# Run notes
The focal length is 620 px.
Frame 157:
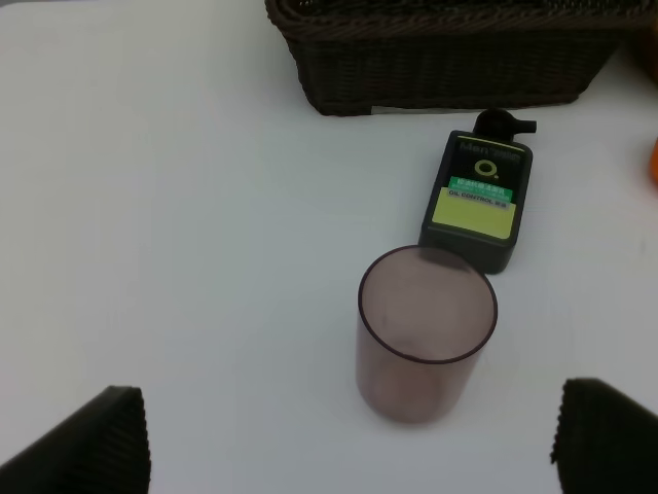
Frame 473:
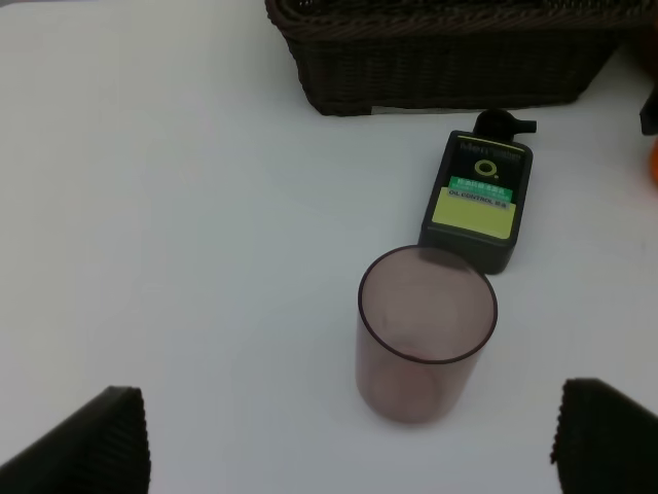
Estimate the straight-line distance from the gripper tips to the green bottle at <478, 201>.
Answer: 33.0 centimetres from the fingertips.
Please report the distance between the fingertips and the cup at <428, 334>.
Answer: I estimate 26.3 centimetres.
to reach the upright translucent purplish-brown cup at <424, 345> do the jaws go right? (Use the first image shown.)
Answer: Yes.
